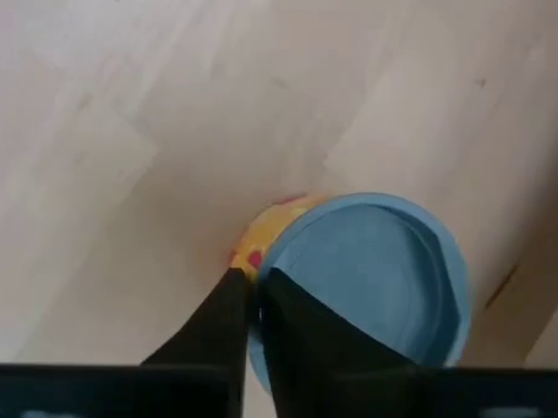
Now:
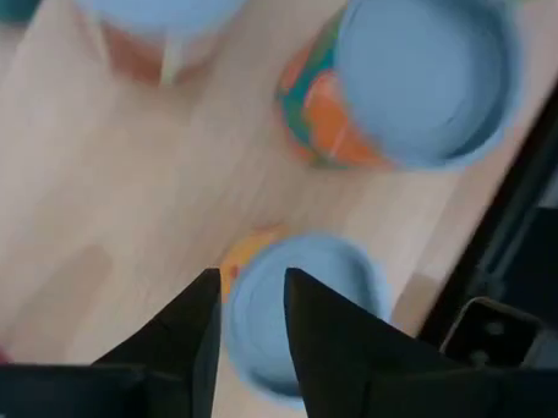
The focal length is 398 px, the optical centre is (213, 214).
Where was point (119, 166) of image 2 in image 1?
out of view
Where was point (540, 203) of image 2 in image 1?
out of view
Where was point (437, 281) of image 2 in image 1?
out of view
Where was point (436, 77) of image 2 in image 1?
out of view
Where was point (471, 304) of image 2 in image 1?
out of view
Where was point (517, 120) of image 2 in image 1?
out of view
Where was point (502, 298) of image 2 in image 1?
out of view
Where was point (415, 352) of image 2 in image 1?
on the gripper
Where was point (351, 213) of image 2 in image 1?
out of view
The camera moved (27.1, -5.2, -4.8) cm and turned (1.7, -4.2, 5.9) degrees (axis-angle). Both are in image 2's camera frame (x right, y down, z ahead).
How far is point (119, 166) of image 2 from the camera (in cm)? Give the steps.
Match in image 1: out of view, so can't triangulate
Depth ≈ 15.9 cm
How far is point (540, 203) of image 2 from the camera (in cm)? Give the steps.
Match in image 1: out of view, so can't triangulate
Depth ≈ 24.7 cm
